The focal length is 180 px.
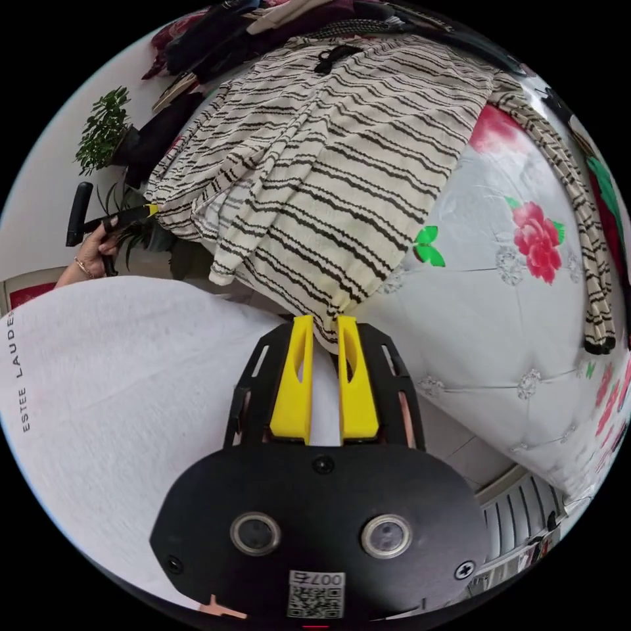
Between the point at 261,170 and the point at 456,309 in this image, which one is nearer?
the point at 456,309

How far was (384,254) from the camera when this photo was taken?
0.408ft

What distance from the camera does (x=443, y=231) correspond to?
0.106 m

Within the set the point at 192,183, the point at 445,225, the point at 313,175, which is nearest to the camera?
the point at 445,225

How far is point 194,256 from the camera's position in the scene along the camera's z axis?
3.014 ft

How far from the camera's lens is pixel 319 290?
0.155 meters

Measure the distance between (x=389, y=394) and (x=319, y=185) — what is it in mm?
165

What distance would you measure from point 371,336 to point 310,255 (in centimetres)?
8.8

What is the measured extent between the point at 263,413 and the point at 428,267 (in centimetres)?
13.6

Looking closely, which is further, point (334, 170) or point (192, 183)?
point (192, 183)

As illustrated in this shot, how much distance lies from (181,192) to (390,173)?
29.7 cm

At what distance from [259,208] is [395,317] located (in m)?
0.158

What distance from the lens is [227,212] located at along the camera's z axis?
0.175 meters

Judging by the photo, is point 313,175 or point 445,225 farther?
point 313,175

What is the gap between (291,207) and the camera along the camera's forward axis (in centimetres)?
14.6

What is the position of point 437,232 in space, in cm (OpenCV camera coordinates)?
(9.1, -6.6, 10.8)

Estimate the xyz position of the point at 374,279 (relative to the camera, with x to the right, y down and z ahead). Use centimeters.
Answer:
(4.5, -3.1, 13.0)

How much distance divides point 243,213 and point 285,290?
91 mm

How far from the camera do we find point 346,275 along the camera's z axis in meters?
0.139

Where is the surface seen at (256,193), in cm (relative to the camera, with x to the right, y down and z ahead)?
(-5.8, -12.9, 15.4)

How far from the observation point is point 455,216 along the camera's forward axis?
0.100 meters

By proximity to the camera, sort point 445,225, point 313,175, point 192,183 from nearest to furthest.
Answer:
point 445,225
point 313,175
point 192,183

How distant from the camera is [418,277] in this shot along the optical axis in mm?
118
